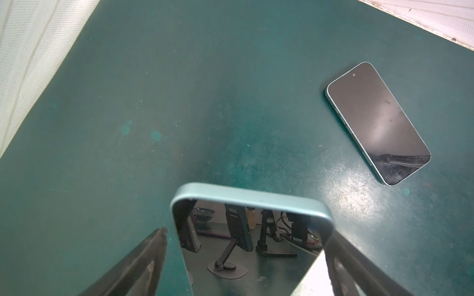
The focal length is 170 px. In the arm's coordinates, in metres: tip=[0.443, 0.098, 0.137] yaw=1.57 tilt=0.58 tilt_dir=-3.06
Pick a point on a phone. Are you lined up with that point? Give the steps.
Phone: at (251, 202)
Going straight down, the gripper lands at: (248, 197)
Offset right in the image ~ 0.004 m
Offset up in the image ~ 0.025 m (measured parallel to the ground, though from here the point appears below the landing spot)
Image right, in the arm's axes = (cos(yaw), sin(yaw)) = (cos(1.57), sin(1.57)) = (0.001, 1.000)
Image up, in the arm's axes = (-sin(yaw), cos(yaw)) = (-1.000, 0.001)
Move = offset right * image right + offset up * image up = 0.004 * (0.001, 1.000) + 0.025 * (-1.000, 0.001) = (-0.025, 0.004) m
Goal = tip + move = (0.443, 0.098) + (-0.025, 0.004) = (0.418, 0.102) m
Distance to move = sqrt((-0.025)**2 + 0.004**2) = 0.025 m
Lined up (within 0.02 m)? 0.025 >= 0.02, so no
